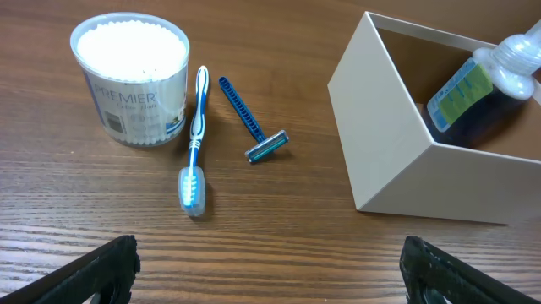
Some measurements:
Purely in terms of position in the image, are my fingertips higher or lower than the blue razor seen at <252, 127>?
The fingertips are lower in the image.
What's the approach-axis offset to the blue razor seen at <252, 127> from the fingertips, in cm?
That'd be 19.4 cm.
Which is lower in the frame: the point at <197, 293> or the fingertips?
In the frame, the point at <197, 293> appears lower than the fingertips.
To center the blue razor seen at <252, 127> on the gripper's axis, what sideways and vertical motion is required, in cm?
The gripper should go 1.9 cm to the left and 2.8 cm down.
